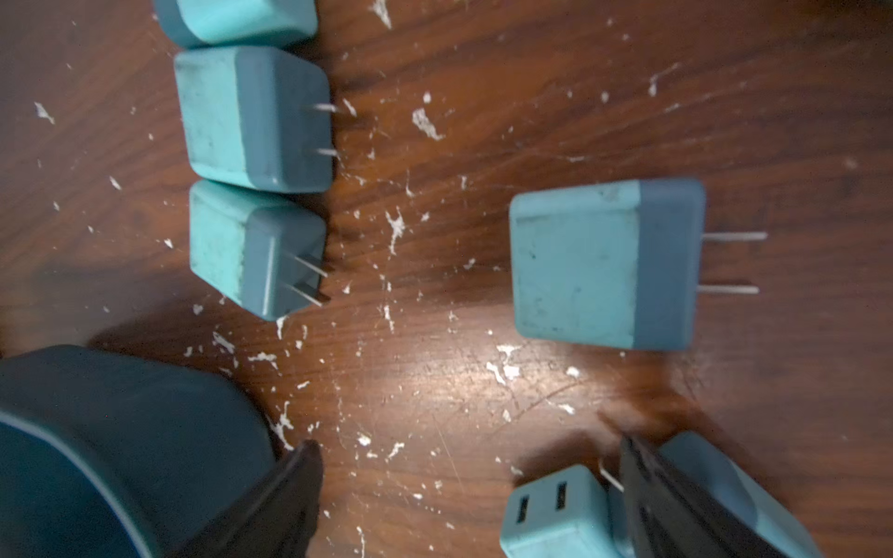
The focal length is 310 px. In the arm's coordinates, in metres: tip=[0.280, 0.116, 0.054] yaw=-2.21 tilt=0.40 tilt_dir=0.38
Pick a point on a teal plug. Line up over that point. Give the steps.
Teal plug: at (256, 237)
Where the gripper would land: (491, 383)
Error right in the image ≈ -0.084 m
Error up in the image ≈ 0.058 m
Image right, in the arm's axes = (cos(yaw), sin(yaw)) = (cos(-2.21), sin(-2.21)) = (-0.597, -0.803)
Image up, in the arm's axes = (-sin(yaw), cos(yaw)) = (0.803, -0.597)
Move = error right × image right + error up × image up = -0.084 × (-0.597, -0.803) + 0.058 × (0.803, -0.597) = (0.097, 0.033) m
Target = tip + move = (0.280, 0.116) + (0.097, 0.033) = (0.377, 0.149) m
Distance to move = √(0.097² + 0.033²) = 0.102 m
Lined up before the move (within 0.02 m)? 0.102 ≥ 0.02, so no
